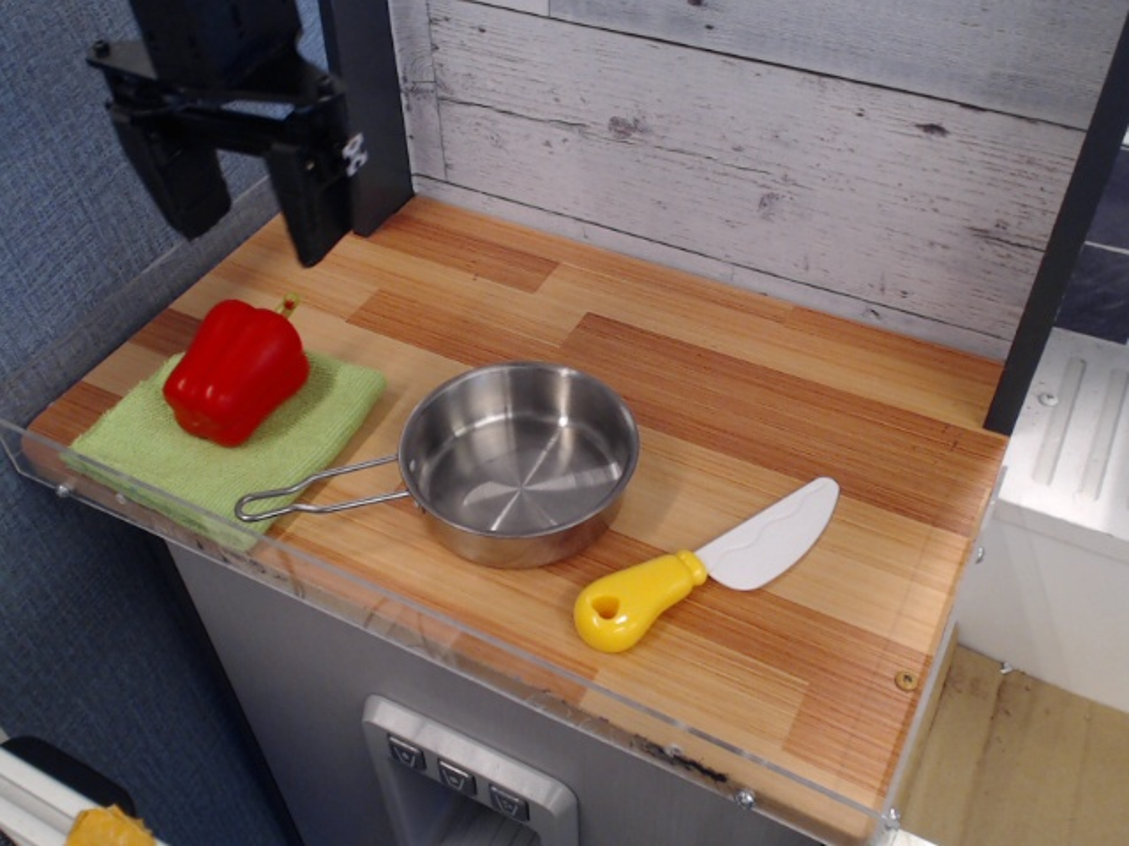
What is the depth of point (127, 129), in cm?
36.5
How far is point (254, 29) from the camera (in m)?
0.34
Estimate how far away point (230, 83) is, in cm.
34.0
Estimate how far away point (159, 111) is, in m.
0.37
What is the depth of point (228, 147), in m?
0.36
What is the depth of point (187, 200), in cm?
39.1
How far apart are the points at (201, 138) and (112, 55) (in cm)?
4.0
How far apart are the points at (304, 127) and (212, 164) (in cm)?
7.4
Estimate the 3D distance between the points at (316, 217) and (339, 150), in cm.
2.7
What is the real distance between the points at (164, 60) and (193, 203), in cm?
6.5
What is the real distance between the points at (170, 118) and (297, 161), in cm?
6.0
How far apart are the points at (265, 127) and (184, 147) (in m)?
0.05
